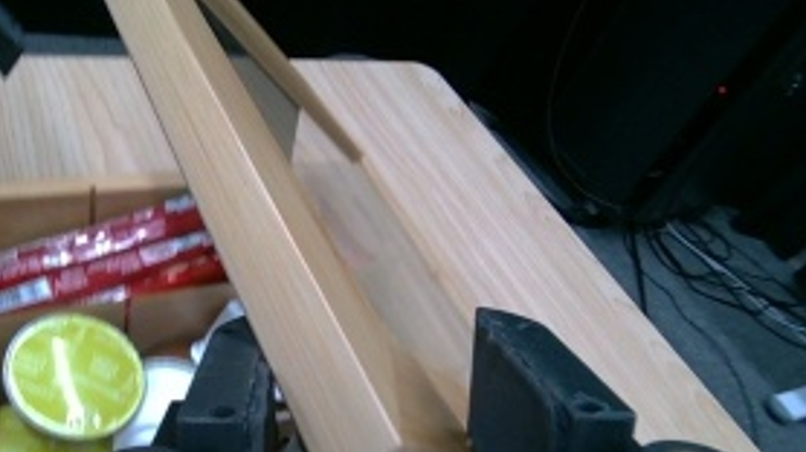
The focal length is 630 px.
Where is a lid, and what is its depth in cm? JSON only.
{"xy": [71, 369], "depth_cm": 24.4}
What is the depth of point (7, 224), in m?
0.30
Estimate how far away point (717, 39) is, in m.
1.30
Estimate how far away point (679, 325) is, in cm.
158.4
